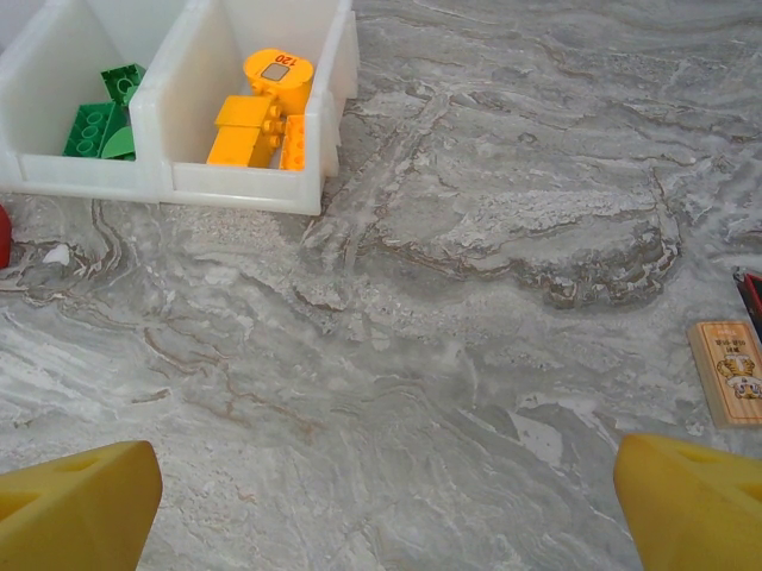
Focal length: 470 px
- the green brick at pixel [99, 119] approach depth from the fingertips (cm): 33.6
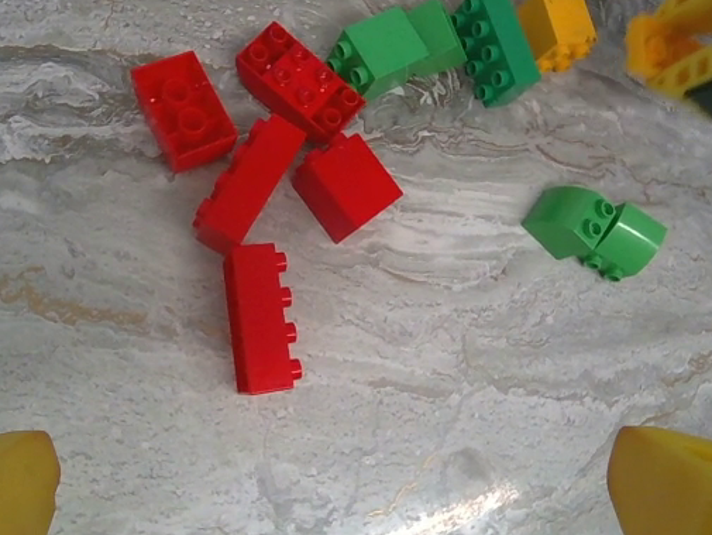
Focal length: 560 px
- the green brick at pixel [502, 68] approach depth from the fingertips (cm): 26.0
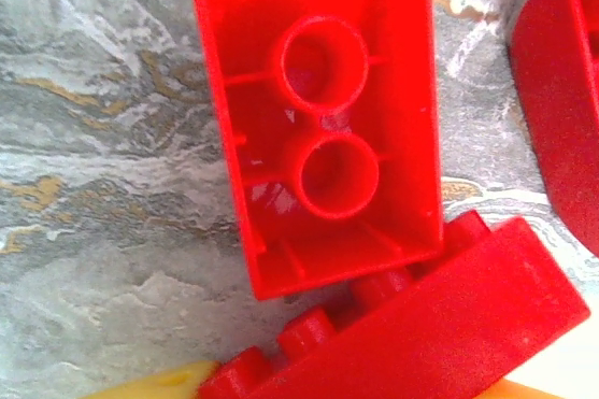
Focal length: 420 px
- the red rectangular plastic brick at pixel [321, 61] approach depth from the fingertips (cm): 0.8
